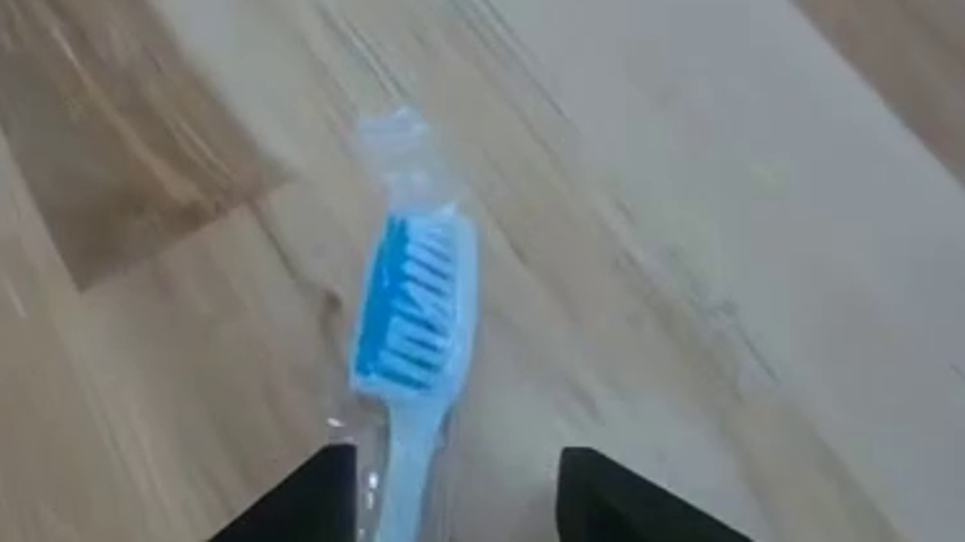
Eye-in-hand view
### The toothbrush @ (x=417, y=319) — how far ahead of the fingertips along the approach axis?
about 0.9 inches

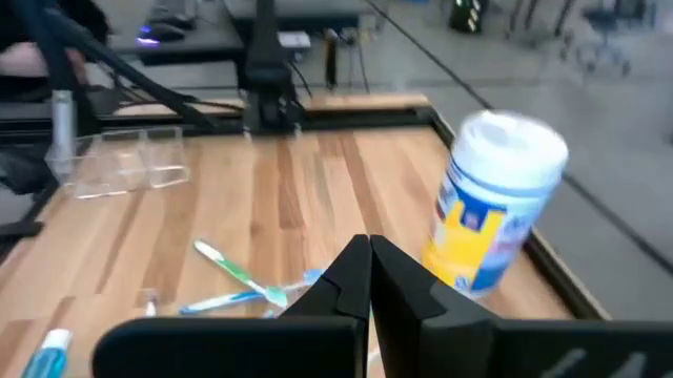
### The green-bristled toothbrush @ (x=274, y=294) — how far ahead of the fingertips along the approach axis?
about 10.1 inches

